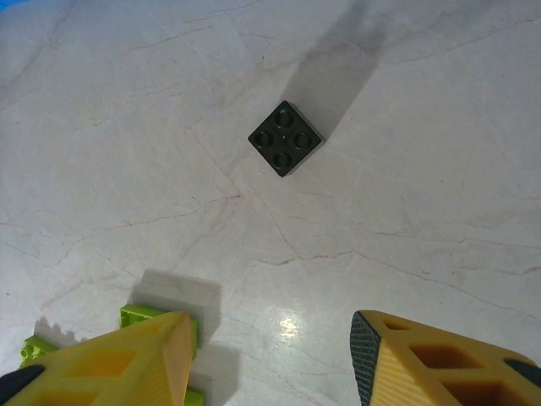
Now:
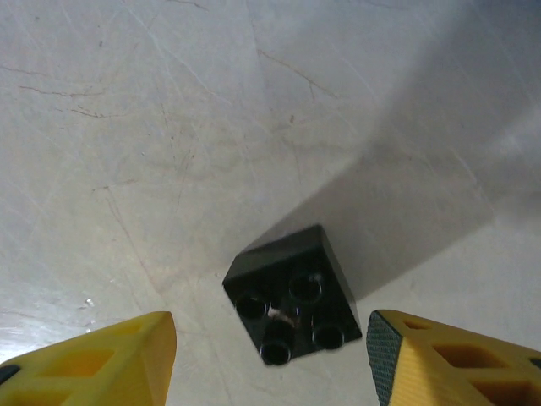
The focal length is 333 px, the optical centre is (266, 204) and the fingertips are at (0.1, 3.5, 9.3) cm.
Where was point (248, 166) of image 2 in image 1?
[250, 88]
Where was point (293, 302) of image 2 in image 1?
[280, 132]
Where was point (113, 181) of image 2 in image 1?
[192, 123]
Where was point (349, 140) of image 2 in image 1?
[292, 56]
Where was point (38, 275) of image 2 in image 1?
[167, 191]
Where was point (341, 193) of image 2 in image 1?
[297, 83]
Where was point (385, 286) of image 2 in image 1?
[338, 125]
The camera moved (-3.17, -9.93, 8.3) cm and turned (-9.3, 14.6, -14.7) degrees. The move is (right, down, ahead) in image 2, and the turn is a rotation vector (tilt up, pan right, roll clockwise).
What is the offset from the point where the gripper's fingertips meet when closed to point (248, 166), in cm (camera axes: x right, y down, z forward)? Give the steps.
In image 1: (250, 88)
Lens distortion: small
Without the rotation = (250, 88) rotated by (9.3, -14.6, 14.7) degrees = (200, 6)
Parallax in y = 6 − 166 = -160 px
Pixels from centre = 6 − 204 = -198 px
Depth = (focal length × move down − pixels from centre × move ahead) / parallax = (333 × (-9.93) − (-198) × 8.3) / (-160) = (-3306.69 − (-1643.4)) / (-160) = -1663.29 / (-160) = 10.4 cm
Right of the camera = (x − centre x) × depth / focal length = (248 − 266) × 10.4 / 333 = -0.6 cm
Down from the camera = (y − centre y) × depth / focal length = (166 − 204) × 10.4 / 333 = -1.2 cm
Offset = (right, down, depth) − fingertips = (-0.6, -1.2, 10.4) − (0.1, 3.5, 9.3) = (-0.7, -4.7, 1.1) cm
Would closing now pinch that exact spot? no
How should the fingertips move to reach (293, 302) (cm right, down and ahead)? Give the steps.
In image 1: (280, 132)
Lens distortion: small
Without the rotation = (280, 132) rotated by (9.3, -14.6, 14.7) degrees = (220, 67)
Parallax in y = 67 − 302 = -235 px
Pixels from centre = 67 − 204 = -137 px
Depth = (focal length × move down − pixels from centre × move ahead) / parallax = (333 × (-9.93) − (-137) × 8.3) / (-235) = (-3306.69 − (-1137.1)) / (-235) = -2169.59 / (-235) = 9.2 cm
Right of the camera = (x − centre x) × depth / focal length = (293 − 266) × 9.2 / 333 = 0.7 cm
Down from the camera = (y − centre y) × depth / focal length = (302 − 204) × 9.2 / 333 = 2.7 cm
Offset = (right, down, depth) − fingertips = (0.7, 2.7, 9.2) − (0.1, 3.5, 9.3) = (0.6, -0.8, -0.1) cm
Would closing now pinch that exact spot? yes
